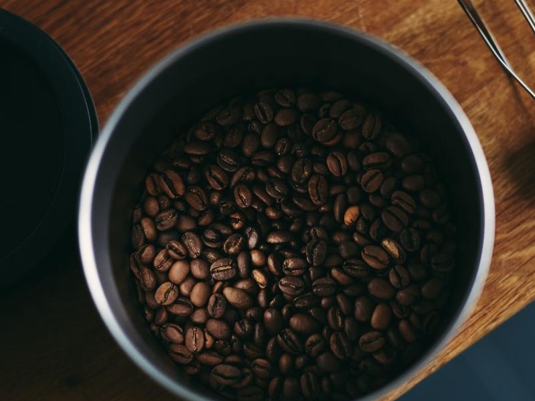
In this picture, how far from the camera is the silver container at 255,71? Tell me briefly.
The camera is 32.5 centimeters from the silver container at 255,71.
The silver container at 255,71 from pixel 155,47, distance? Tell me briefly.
4.9 centimeters
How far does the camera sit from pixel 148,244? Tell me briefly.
Around 33.6 centimeters.
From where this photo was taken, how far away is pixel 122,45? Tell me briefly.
The camera is 35.2 centimeters from pixel 122,45.
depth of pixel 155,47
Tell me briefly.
Around 35.2 centimeters.
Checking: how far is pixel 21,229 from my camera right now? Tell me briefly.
About 32.3 centimeters from the camera.
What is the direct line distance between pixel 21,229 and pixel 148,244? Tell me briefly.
It comes to 4.4 centimeters.
